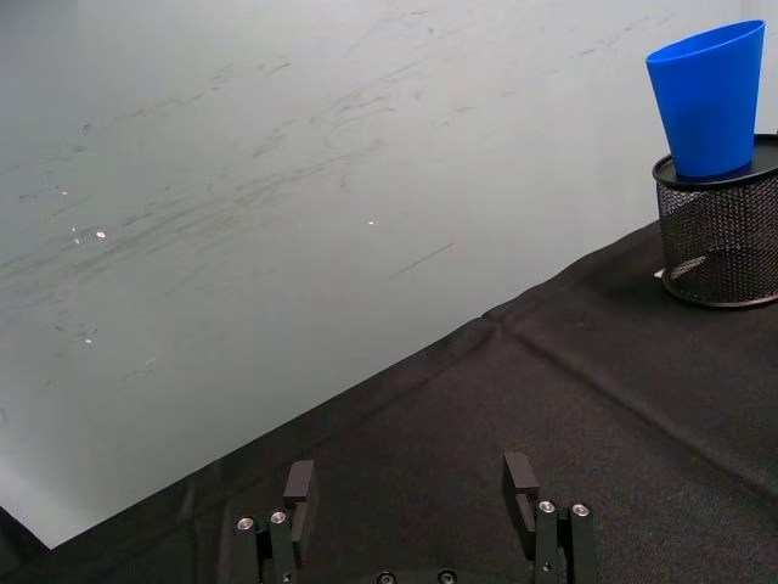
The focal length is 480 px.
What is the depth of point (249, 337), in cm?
67.9
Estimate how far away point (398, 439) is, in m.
0.343
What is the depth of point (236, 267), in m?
0.645
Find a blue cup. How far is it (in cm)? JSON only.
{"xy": [703, 73], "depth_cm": 28.5}
